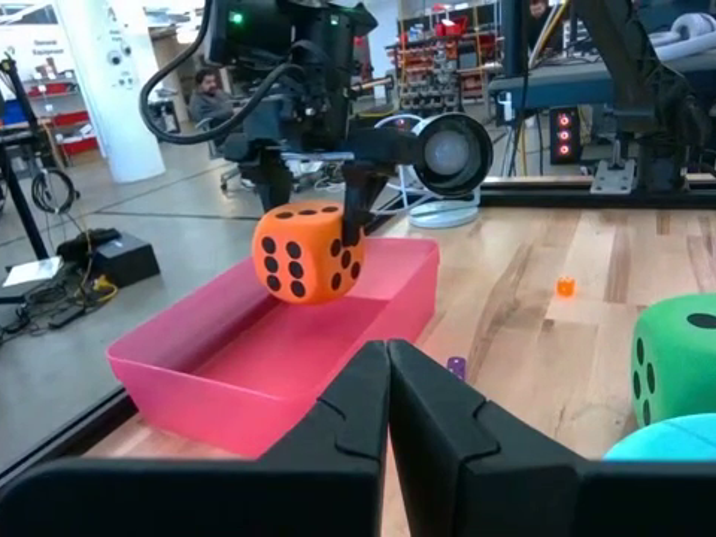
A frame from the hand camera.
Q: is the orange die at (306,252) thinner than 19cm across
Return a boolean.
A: True
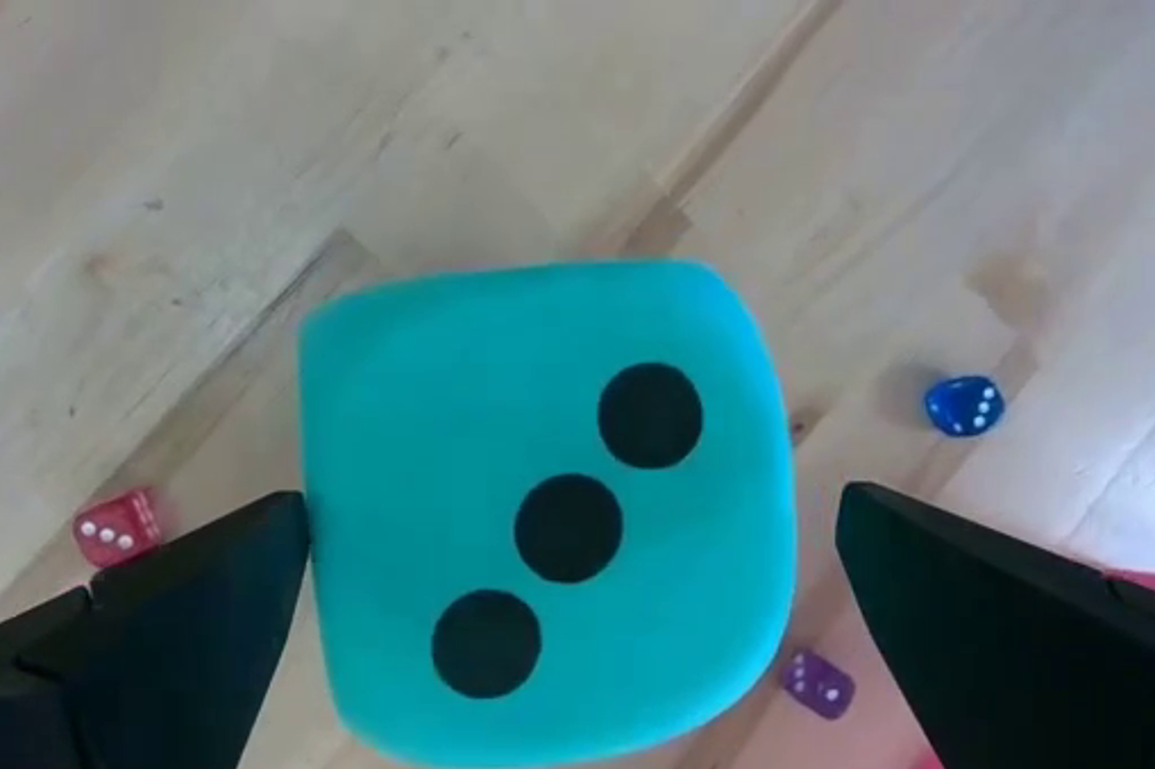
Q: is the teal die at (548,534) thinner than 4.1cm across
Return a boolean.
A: False
